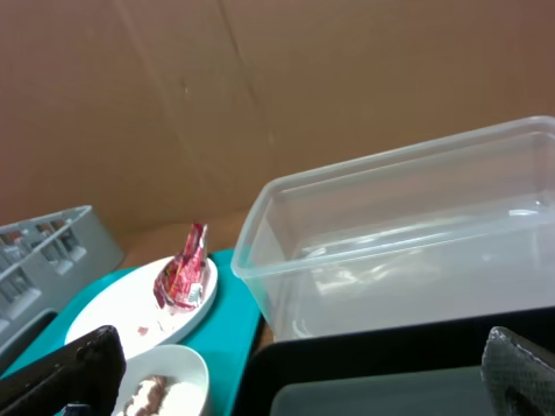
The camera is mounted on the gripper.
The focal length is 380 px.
<question>Homework: given the wrist camera view, must the robot's hand move up or down to point directly at the bowl at (x=173, y=361)?</question>
<answer>down</answer>
<question>How big is the sideways gap from the hand to the bowl at (x=173, y=361), and which way? (Unit: mm)</question>
<answer>left: 112 mm</answer>
<question>Distance of the bowl at (x=173, y=361) from the lens? (Unit: mm)</question>
<answer>327 mm</answer>
